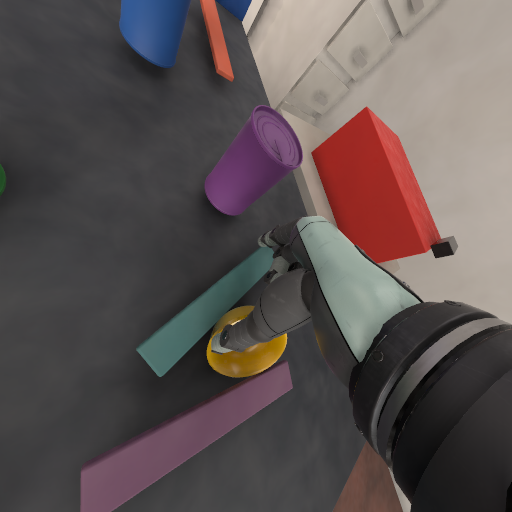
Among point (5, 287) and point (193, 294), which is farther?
point (193, 294)

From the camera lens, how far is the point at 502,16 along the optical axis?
1004 mm

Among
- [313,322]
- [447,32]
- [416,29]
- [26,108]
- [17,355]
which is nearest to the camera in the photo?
[313,322]

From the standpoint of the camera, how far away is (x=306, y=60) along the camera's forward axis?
136.4 centimetres

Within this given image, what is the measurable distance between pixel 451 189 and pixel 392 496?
8.794 ft

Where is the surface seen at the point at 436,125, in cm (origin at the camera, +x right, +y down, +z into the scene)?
(118.0, -85.3, 124.2)

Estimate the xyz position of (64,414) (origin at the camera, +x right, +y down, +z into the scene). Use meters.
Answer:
(-0.132, 0.109, 0.131)

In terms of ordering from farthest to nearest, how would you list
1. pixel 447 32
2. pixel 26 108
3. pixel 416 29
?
pixel 416 29, pixel 447 32, pixel 26 108

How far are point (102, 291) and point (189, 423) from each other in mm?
128

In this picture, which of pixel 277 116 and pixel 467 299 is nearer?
pixel 277 116

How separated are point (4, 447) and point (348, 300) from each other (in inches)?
8.44

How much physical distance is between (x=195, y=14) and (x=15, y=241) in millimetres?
476

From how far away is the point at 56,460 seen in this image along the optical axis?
12.4 cm

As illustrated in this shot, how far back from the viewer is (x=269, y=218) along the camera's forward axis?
314mm

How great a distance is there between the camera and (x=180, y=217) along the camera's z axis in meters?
0.221

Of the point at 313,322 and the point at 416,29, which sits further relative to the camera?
the point at 416,29

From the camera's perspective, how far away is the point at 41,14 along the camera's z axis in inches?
7.49

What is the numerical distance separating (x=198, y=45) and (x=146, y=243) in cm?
37.2

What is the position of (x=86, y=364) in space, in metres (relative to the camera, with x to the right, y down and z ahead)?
(-0.128, 0.082, 0.144)

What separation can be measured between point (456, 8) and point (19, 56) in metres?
2.102

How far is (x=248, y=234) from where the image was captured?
0.908 ft

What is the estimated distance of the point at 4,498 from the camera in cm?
10.9

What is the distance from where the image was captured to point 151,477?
0.128m
